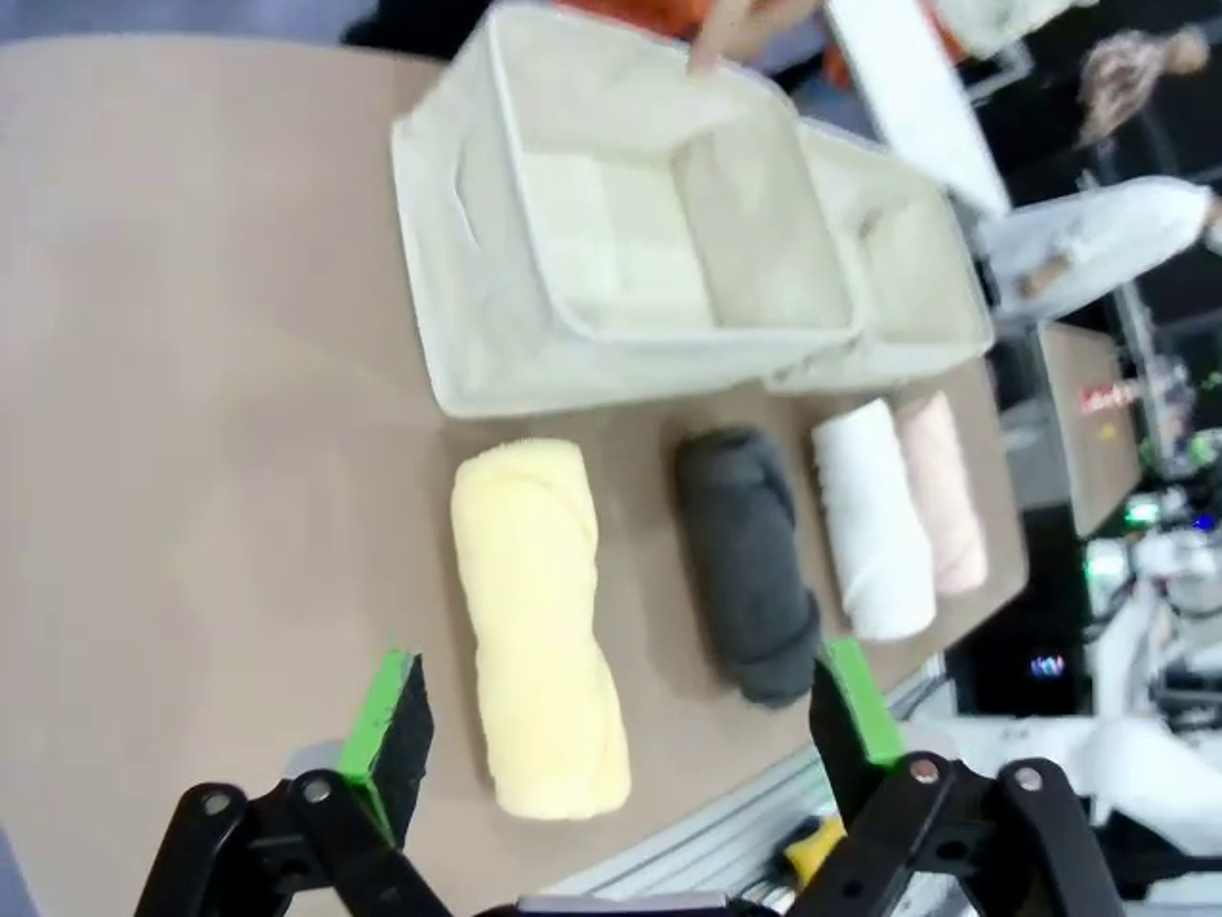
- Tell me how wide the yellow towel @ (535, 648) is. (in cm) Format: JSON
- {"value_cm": 6.4}
